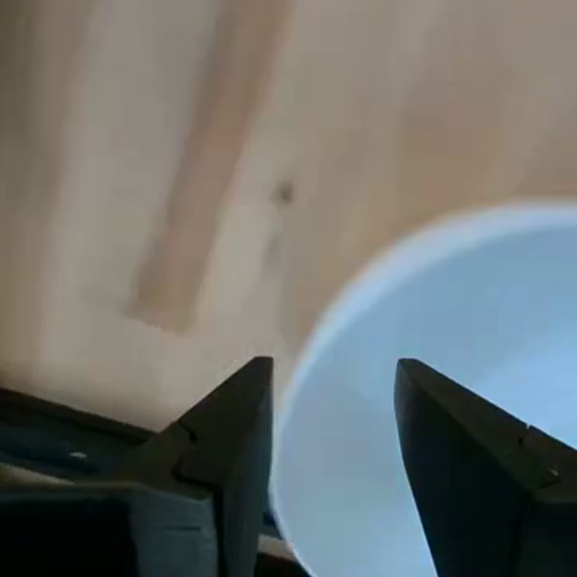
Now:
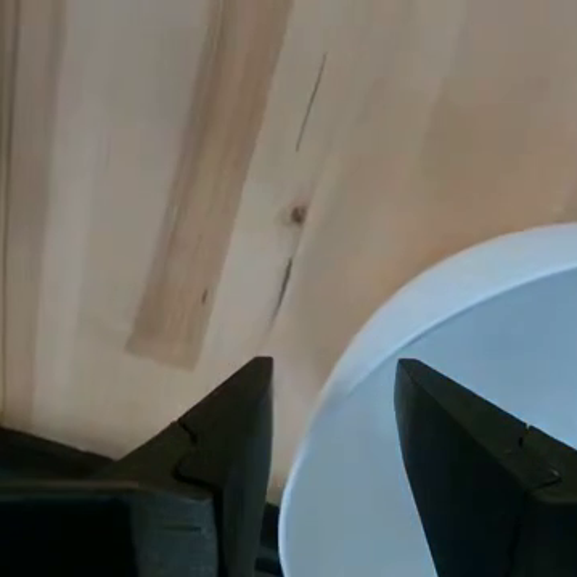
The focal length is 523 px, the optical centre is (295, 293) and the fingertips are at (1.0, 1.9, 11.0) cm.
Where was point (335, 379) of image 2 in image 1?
[316, 342]
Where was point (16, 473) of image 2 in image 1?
[18, 430]
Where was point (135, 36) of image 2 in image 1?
[149, 35]
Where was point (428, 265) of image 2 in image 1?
[398, 238]
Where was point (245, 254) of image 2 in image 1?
[238, 228]
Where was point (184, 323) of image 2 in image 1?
[179, 291]
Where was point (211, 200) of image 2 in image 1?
[208, 181]
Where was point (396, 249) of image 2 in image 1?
[370, 225]
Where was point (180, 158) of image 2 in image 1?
[182, 144]
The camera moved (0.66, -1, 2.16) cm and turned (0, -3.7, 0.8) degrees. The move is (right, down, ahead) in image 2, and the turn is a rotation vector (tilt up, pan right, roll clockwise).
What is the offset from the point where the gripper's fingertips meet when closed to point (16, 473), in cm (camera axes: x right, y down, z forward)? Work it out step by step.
Same point in image 1: (18, 430)
Lens distortion: small
Corrected for the turn = (18, 430) rotated by (0, 3.7, -0.8) degrees = (62, 429)
Disparity in x = 62 − 16 = 46 px
Pixels from centre = 62 − 295 = -233 px
Depth = (focal length × move right − pixels from centre × move ahead) ÷ disparity = (523 × 0.66 − (-233) × 2.16) ÷ 46 = (345.18 − (-503.28)) ÷ 46 = 848.46 ÷ 46 = 18.4 cm
Right of the camera = (x − centre x) × depth ÷ focal length = (16 − 295) × 18.4 ÷ 523 = -9.8 cm
Down from the camera = (y − centre y) × depth ÷ focal length = (473 − 293) × 18.4 ÷ 523 = 6.3 cm
Offset = (right, down, depth) − fingertips = (-9.8, 6.3, 18.4) − (1.0, 1.9, 11.0) = (-10.8, 4.4, 7.4) cm
If I closed now, would that point be between the fingertips? no
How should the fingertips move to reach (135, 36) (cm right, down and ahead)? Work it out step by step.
Same point in image 1: (149, 35)
Lens distortion: small
Corrected for the turn = (149, 35) rotated by (0, 3.7, -0.8) degrees = (181, 41)
Disparity in x = 181 − 135 = 46 px
Pixels from centre = 181 − 295 = -114 px
Depth = (focal length × move right − pixels from centre × move ahead) ÷ disparity = (523 × 0.66 − (-114) × 2.16) ÷ 46 = (345.18 − (-246.24)) ÷ 46 = 591.42 ÷ 46 = 12.9 cm
Right of the camera = (x − centre x) × depth ÷ focal length = (135 − 295) × 12.9 ÷ 523 = -3.9 cm
Down from the camera = (y − centre y) × depth ÷ focal length = (36 − 293) × 12.9 ÷ 523 = -6.3 cm
Offset = (right, down, depth) − fingertips = (-3.9, -6.3, 12.9) − (1.0, 1.9, 11.0) = (-4.9, -8.2, 1.9) cm
If I closed now, would that point be between the fingertips? no
